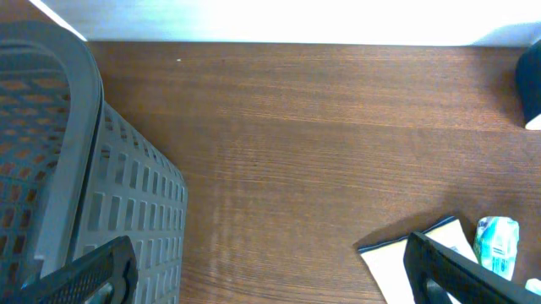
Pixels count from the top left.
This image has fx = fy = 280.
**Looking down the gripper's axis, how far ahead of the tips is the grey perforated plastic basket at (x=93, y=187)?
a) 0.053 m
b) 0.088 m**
b

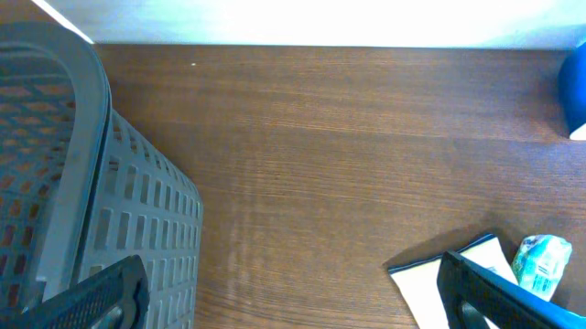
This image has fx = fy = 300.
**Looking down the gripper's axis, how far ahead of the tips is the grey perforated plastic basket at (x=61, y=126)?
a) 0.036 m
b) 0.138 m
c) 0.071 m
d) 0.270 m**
d

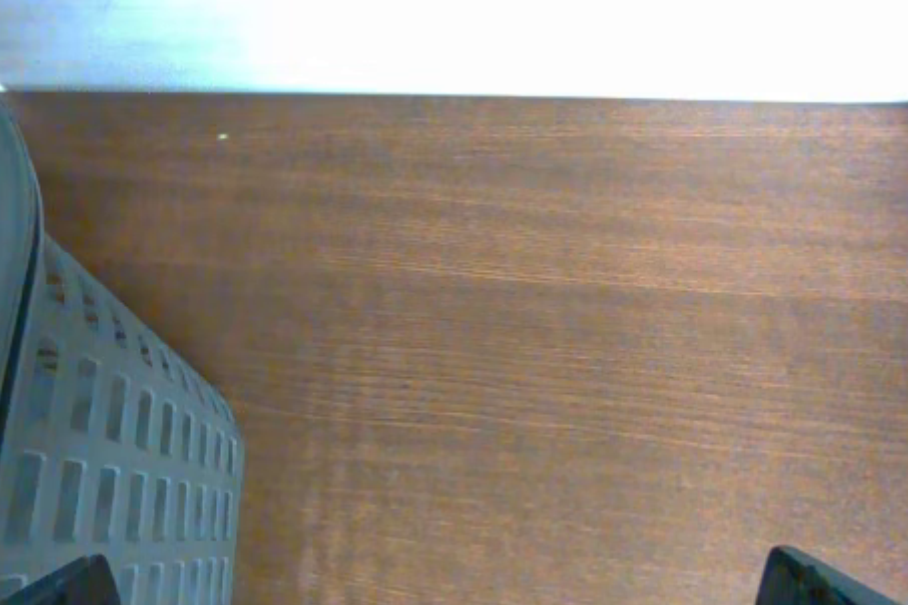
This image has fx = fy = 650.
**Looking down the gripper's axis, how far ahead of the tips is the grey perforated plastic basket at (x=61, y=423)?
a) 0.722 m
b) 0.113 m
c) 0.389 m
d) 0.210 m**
b

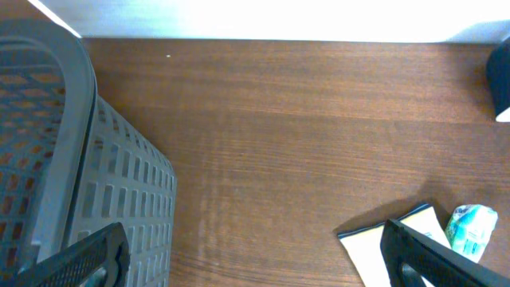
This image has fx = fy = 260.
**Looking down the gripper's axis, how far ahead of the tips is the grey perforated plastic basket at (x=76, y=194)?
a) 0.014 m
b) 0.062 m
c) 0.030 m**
b

